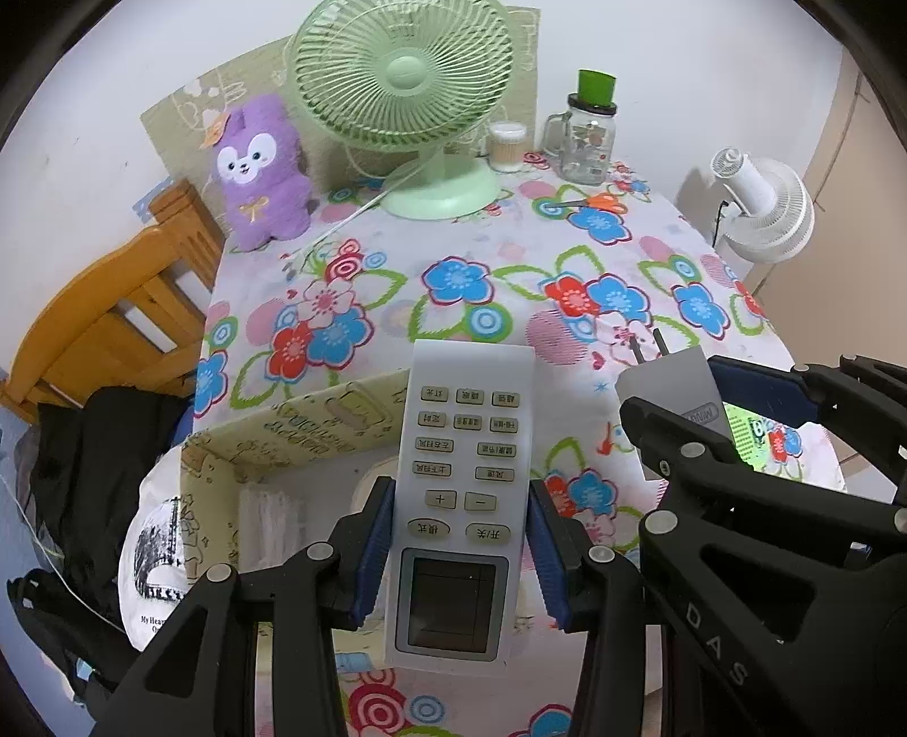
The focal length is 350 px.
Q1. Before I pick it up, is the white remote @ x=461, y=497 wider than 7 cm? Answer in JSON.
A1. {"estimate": false}

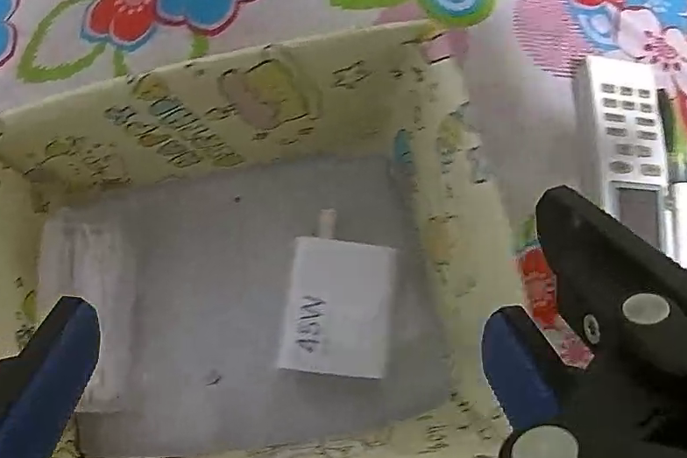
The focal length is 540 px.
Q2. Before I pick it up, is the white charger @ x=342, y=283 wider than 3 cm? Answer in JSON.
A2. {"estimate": true}

